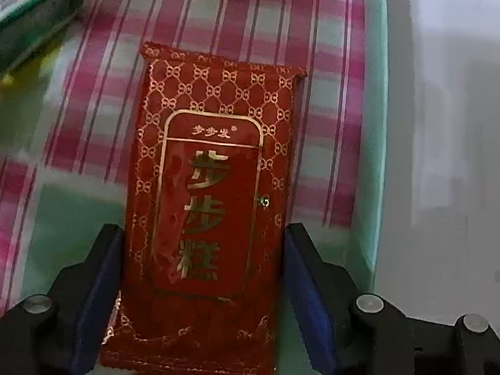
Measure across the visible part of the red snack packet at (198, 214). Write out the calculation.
Physical size ≈ 5.0 cm
Opposite edges: (127, 205), (282, 226)
Apparent size = sqrt((282 - 127)^2 + (226 - 205)^2) = 156 px
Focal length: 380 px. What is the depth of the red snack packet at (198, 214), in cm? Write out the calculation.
Depth = focal length * physical size / apparent size = 380 * 5.0 / 156 = 12.2 cm
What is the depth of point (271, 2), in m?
0.146
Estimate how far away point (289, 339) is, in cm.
11.6
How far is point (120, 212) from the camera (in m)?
0.129
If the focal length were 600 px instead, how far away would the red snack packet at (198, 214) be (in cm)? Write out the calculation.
Depth = focal length * physical size / apparent size = 600 * 5.0 / 156 = 19.2 cm
